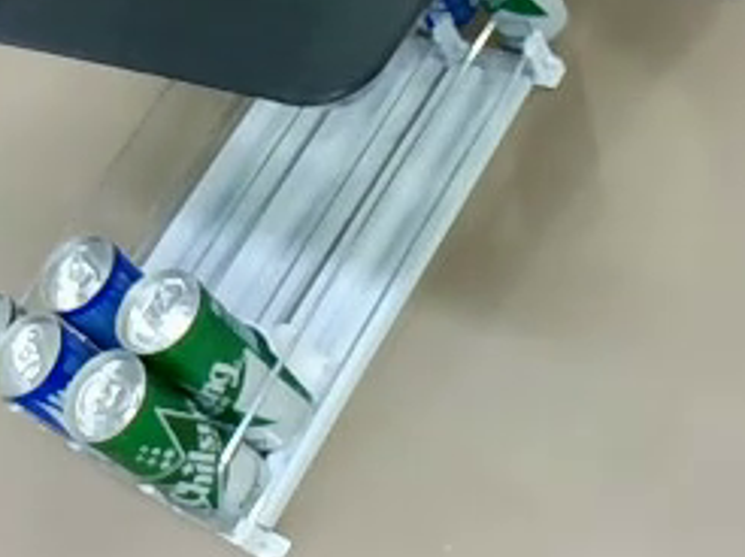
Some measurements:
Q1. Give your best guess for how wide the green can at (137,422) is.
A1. 5 cm.

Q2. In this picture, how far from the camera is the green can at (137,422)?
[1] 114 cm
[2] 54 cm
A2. [2]

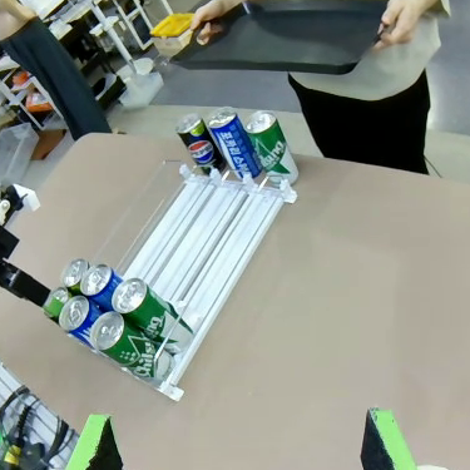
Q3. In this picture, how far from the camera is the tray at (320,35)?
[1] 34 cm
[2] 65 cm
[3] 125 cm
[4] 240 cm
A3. [2]

